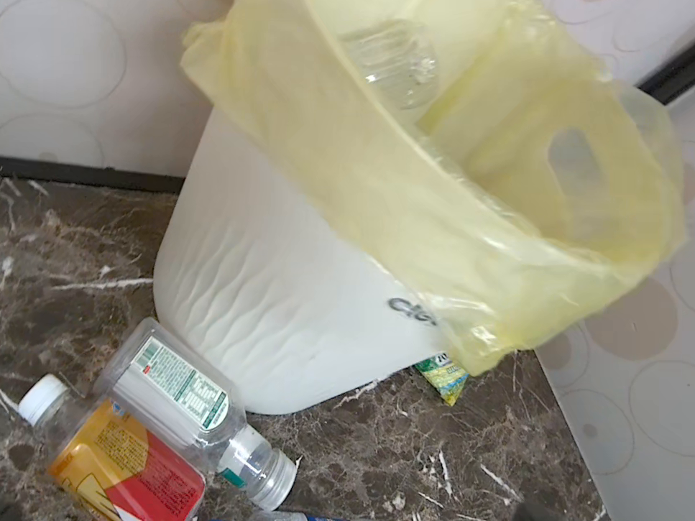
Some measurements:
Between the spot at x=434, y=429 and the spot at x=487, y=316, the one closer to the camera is the spot at x=487, y=316.
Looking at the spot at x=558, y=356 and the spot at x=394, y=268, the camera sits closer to the spot at x=394, y=268.
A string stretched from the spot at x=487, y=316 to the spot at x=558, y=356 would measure 587 mm.
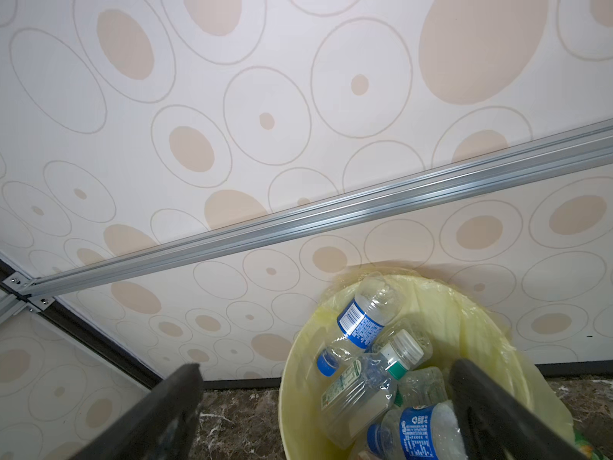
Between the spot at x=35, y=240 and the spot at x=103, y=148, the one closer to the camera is the spot at x=103, y=148.
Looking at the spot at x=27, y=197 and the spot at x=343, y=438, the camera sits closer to the spot at x=343, y=438.
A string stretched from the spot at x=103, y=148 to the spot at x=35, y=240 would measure 302 mm.
